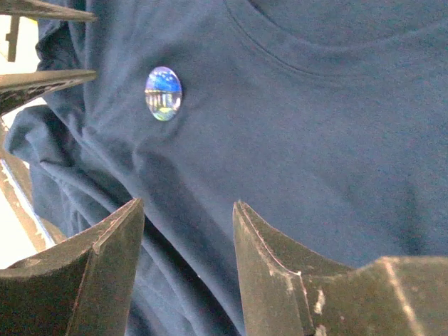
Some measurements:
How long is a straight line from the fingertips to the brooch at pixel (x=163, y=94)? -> 13.3 centimeters
